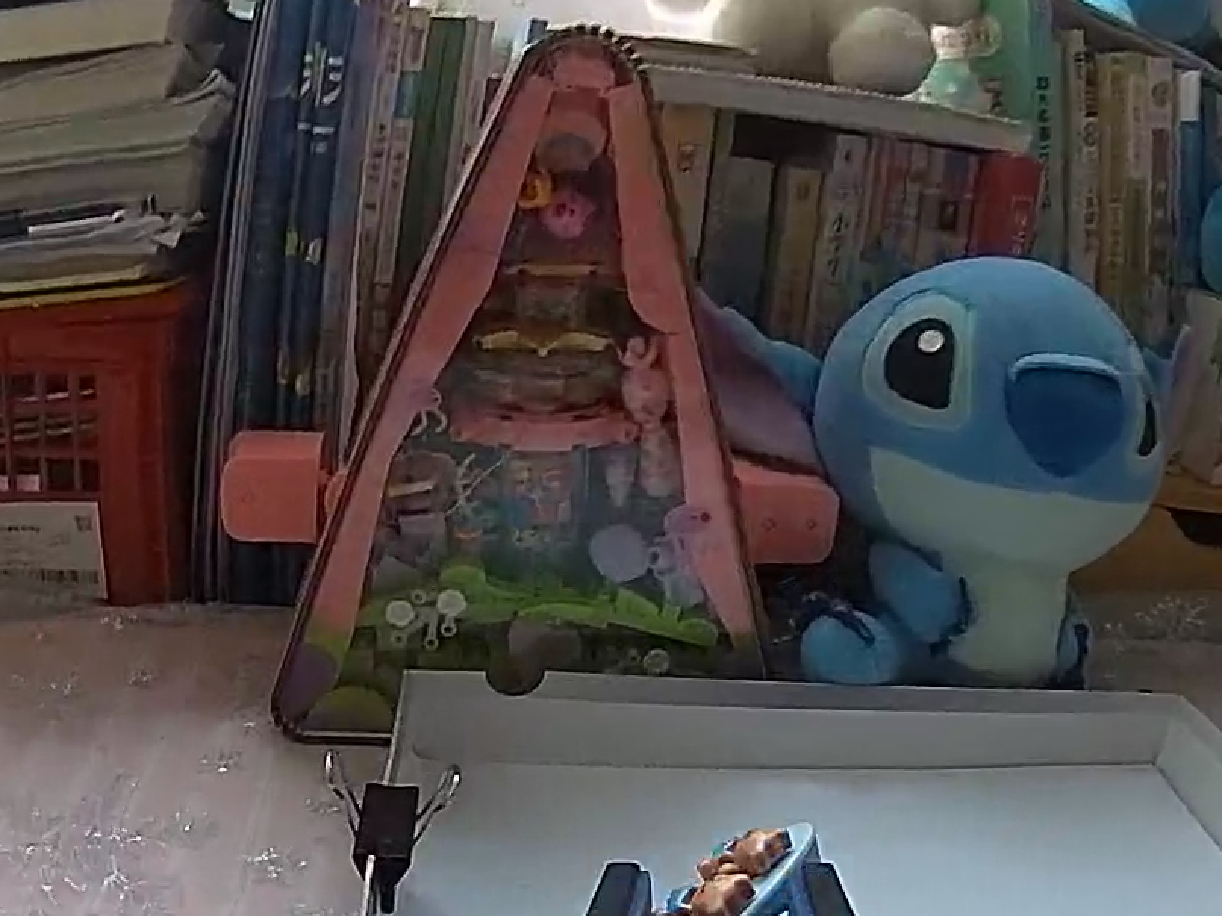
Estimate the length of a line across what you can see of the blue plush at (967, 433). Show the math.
Physical size ≈ 15.9 cm
Endpoints: (938, 267), (1013, 685)
Size in the image = √((1013 − 938)² + (685 − 267)²) = 425 px
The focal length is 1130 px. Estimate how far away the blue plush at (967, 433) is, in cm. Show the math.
Depth = focal length × physical size / size in the image = 1130 × 15.9 / 425 = 42.3 cm
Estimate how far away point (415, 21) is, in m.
0.388
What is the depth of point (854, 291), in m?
0.505
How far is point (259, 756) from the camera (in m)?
0.355
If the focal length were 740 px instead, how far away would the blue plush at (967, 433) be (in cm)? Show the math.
Depth = focal length × physical size / size in the image = 740 × 15.9 / 425 = 27.7 cm
